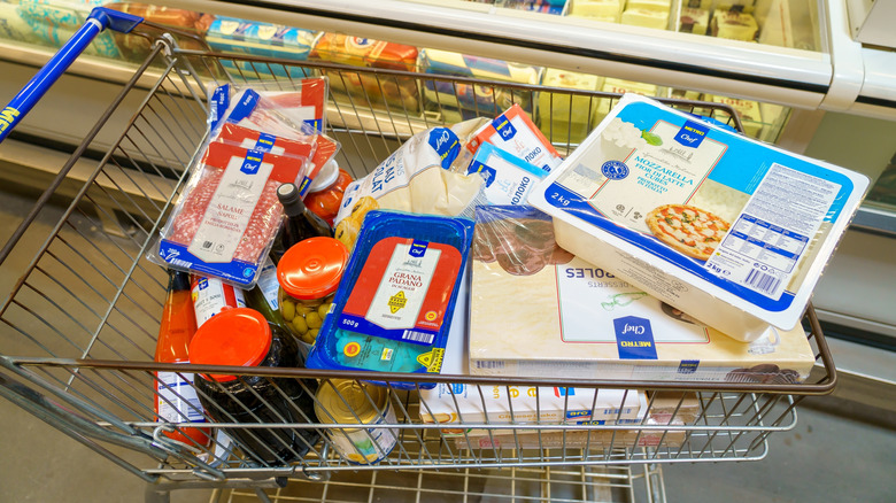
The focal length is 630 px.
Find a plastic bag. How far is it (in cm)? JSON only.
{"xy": [416, 182], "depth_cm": 70.5}
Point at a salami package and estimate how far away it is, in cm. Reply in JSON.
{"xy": [228, 214], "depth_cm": 73.1}
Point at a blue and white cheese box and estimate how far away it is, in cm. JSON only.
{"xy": [701, 216], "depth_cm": 58.9}
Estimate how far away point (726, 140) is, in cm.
63.5
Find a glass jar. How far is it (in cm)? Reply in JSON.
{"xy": [254, 389], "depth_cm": 61.1}
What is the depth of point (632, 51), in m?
0.748
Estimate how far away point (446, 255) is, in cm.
65.0
